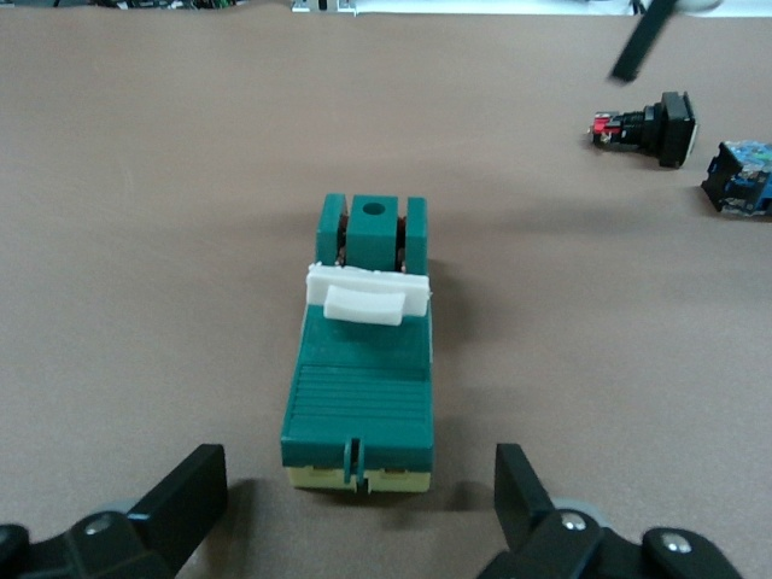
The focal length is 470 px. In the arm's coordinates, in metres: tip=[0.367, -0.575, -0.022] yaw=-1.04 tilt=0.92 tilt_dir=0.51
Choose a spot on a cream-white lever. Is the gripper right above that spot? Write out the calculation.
Cream-white lever: at (366, 294)
Going straight down, the gripper lands at: (360, 471)
Gap right in the picture ≈ 0.003 m
Gap up in the picture ≈ 0.024 m
Picture right, in the arm's axes = (cos(yaw), sin(yaw)) = (cos(-1.04), sin(-1.04)) = (0.506, -0.862)
Picture up, in the arm's axes = (-sin(yaw), cos(yaw)) = (0.862, 0.506)
Move = gap right * picture right + gap up * picture up = 0.003 * (0.506, -0.862) + 0.024 * (0.862, 0.506) = (0.022, 0.010) m
Goal = tip + move = (0.367, -0.575) + (0.022, 0.010) = (0.389, -0.565) m
Distance to move = sqrt(0.022^2 + 0.010^2) = 0.024 m
Lined up (within 0.02 m)? 0.024 >= 0.02, so no
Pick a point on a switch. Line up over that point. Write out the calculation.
Switch: at (360, 409)
Going straight down, the gripper lands at: (360, 471)
Gap right in the picture ≈ 0.000 m
Gap up in the picture ≈ -0.001 m
Picture right, in the arm's axes = (cos(yaw), sin(yaw)) = (cos(-1.04), sin(-1.04)) = (0.506, -0.862)
Picture up, in the arm's axes = (-sin(yaw), cos(yaw)) = (0.862, 0.506)
Move = gap right * picture right + gap up * picture up = 0.000 * (0.506, -0.862) + (-0.001) * (0.862, 0.506) = (-0.001, -0.001) m
Goal = tip + move = (0.367, -0.575) + (-0.001, -0.001) = (0.366, -0.576) m
Distance to move = sqrt((-0.001)^2 + (-0.001)^2) = 0.001 m
Lined up already (within 0.02 m)? 0.001 < 0.02, so yes
